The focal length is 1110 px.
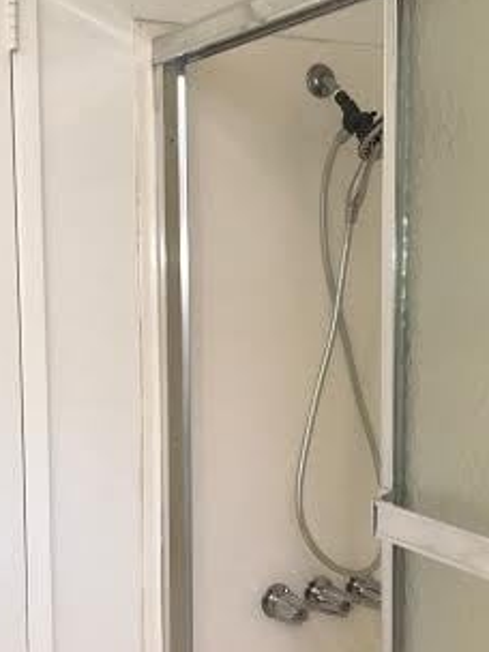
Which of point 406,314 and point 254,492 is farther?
point 254,492

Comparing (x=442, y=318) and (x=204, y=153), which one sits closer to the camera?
(x=442, y=318)

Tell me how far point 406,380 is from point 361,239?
833 mm

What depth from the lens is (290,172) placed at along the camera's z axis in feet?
7.47

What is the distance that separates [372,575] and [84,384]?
731mm

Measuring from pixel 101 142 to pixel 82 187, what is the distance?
0.30 feet

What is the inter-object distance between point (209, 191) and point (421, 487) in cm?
89

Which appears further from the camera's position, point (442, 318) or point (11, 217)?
point (11, 217)

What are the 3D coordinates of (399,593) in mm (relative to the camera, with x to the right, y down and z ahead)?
(219, 376, 1535)

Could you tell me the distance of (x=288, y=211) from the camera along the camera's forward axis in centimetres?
227

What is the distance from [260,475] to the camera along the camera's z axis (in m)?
2.28

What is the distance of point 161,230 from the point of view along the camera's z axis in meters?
2.15

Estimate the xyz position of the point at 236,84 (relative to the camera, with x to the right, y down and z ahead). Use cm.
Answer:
(-1, -47, 222)

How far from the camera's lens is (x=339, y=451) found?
235 cm

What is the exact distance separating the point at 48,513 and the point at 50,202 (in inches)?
22.5

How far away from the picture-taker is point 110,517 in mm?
2121

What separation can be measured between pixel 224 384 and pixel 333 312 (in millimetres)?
282

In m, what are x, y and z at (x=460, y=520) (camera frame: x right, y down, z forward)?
(0.29, 0.26, 1.45)

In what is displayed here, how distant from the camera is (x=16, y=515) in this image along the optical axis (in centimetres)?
203

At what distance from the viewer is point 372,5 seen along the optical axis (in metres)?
2.28

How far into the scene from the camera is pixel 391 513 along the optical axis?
1.51 m
